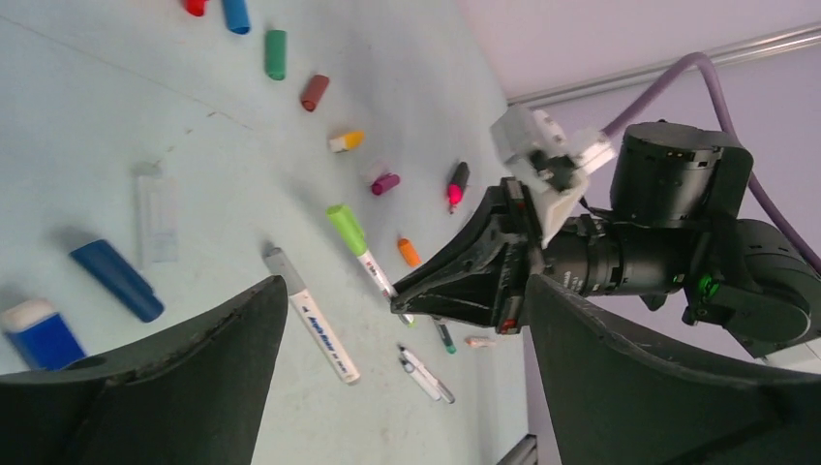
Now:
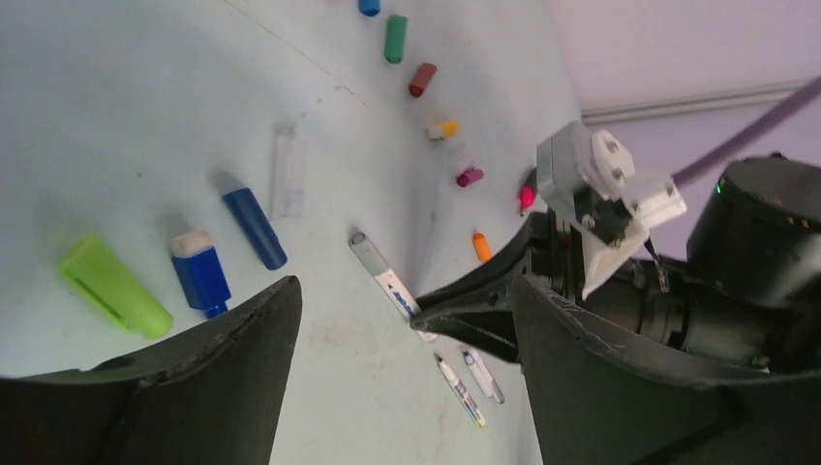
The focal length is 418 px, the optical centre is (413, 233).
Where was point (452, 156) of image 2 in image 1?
[361, 166]
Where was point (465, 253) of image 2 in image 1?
[390, 261]
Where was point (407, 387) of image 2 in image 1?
[338, 409]
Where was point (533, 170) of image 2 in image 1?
[461, 165]
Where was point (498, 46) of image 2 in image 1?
[402, 47]
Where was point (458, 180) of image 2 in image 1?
[372, 189]
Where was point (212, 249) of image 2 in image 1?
[56, 316]
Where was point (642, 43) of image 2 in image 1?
[550, 29]
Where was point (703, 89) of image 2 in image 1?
[614, 68]
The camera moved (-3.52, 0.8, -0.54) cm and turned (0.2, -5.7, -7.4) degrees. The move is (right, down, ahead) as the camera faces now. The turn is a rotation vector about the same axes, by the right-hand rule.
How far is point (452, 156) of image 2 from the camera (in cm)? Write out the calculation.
In image 1: (361, 166)
Lens distortion: small
Corrected for the turn = (361, 166) rotated by (-0.2, 5.7, 7.4) degrees = (412, 164)
Disparity in x = 412 - 452 = -40 px
Pixels from centre = 412 - 413 = -1 px
Depth = (focal length * move right - pixels from centre * move ahead) / disparity = (418 * (-3.52) - (-1) * (-0.54)) / (-40) = (-1471.36 - 0.54) / (-40) = -1471.9 / (-40) = 36.8 cm
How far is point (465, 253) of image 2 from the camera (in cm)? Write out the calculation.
In image 1: (390, 261)
Lens distortion: small
Corrected for the turn = (390, 261) rotated by (-0.2, 5.7, 7.4) degrees = (428, 262)
Disparity in x = 428 - 465 = -37 px
Pixels from centre = 428 - 413 = 15 px
Depth = (focal length * move right - pixels from centre * move ahead) / disparity = (418 * (-3.52) - 15 * (-0.54)) / (-37) = (-1471.36 - (-8.1)) / (-37) = -1463.26 / (-37) = 39.5 cm
